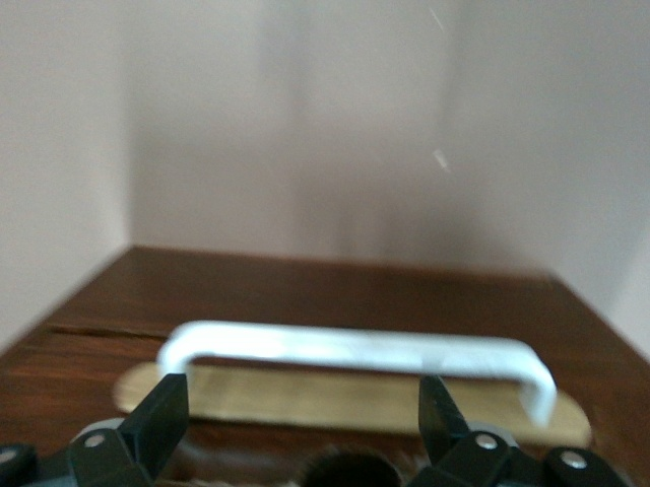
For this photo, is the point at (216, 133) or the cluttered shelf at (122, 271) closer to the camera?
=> cluttered shelf not found
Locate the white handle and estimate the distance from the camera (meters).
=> (355, 347), 0.159 metres
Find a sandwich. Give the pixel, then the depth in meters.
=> not found
